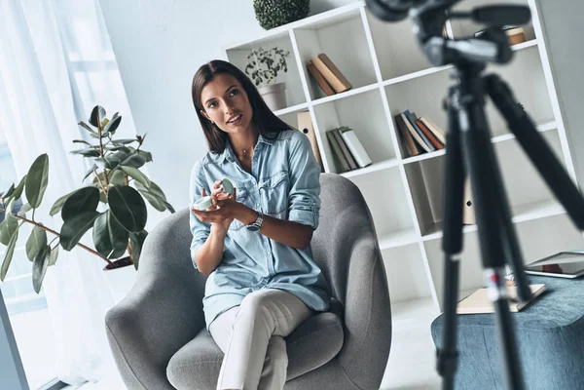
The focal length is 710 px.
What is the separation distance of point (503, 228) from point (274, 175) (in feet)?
4.92

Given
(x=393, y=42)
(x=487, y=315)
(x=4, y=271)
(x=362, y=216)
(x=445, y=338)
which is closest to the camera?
(x=445, y=338)

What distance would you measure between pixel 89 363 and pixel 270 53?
1.80 meters

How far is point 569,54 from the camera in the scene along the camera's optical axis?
3111 mm

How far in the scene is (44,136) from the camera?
340cm

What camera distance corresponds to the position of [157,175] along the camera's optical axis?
3.85 m

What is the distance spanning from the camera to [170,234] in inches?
103

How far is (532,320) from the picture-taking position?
6.05ft

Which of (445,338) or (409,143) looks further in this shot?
(409,143)

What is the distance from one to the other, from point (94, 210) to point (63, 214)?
13 centimetres

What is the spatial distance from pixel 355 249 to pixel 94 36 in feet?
7.36

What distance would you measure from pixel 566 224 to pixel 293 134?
159 centimetres

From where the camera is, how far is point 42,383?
3.63m

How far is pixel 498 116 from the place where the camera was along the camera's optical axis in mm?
3318

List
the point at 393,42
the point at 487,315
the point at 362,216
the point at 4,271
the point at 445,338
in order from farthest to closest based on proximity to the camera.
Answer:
the point at 393,42
the point at 4,271
the point at 362,216
the point at 487,315
the point at 445,338

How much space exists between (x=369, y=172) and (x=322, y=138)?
1.00 feet

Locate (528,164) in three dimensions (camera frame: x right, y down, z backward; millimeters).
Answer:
(1096, -142, -3314)

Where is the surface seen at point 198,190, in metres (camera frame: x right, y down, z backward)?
(-0.32, -0.01, -2.42)

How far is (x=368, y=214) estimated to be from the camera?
7.92 feet

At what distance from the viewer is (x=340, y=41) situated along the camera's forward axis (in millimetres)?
3473

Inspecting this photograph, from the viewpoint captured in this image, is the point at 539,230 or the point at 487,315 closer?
the point at 487,315

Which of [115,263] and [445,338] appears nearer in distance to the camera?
[445,338]

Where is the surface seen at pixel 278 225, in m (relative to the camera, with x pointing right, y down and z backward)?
(-0.04, 0.09, -2.16)
